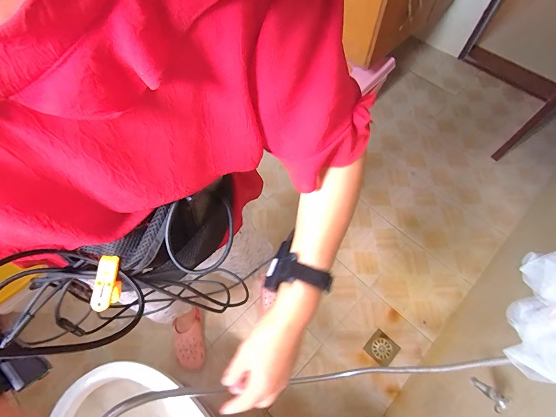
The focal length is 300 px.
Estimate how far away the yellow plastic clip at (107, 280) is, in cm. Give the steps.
Edges: (113, 255), (102, 312)
Physical size ≈ 6.1 cm
Apparent size = √((113 - 102)² + (312 - 255)²) = 58 px
Depth = focal length × physical size / apparent size = 300 × 6.1 / 58 = 31.6 cm
